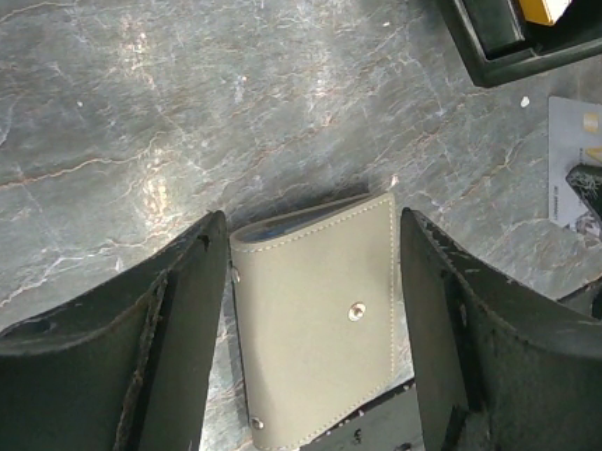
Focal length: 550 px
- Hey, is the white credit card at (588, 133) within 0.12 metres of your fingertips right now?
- No.
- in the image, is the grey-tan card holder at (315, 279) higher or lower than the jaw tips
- Lower.
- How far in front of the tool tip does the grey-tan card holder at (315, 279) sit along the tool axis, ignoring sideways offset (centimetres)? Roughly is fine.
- 3 centimetres.
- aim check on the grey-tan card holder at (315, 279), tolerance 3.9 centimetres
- No.
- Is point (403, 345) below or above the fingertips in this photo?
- Below.
